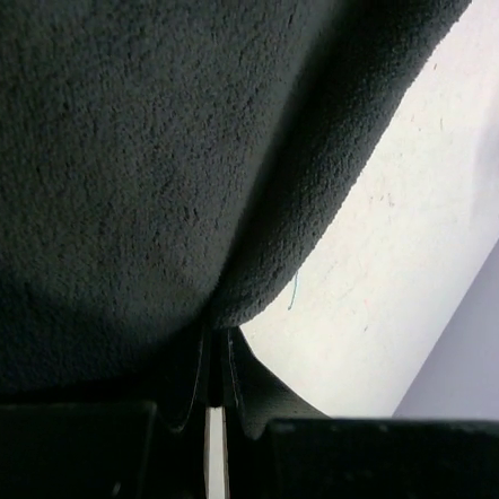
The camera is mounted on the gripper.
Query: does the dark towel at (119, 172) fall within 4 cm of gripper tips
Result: no
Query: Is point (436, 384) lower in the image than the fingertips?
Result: yes
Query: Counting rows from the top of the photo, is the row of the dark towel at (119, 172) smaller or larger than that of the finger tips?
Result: smaller
